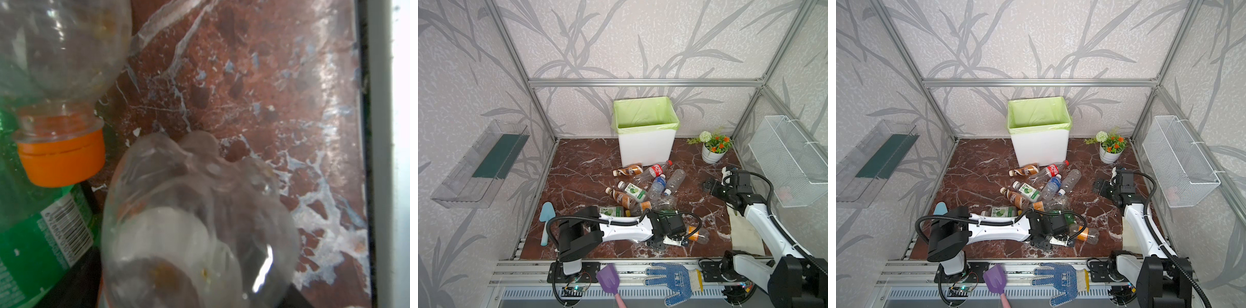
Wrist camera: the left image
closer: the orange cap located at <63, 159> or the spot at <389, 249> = the orange cap located at <63, 159>
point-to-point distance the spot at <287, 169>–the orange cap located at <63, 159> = 9 cm
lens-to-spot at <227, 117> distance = 9 cm
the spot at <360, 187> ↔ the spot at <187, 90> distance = 8 cm
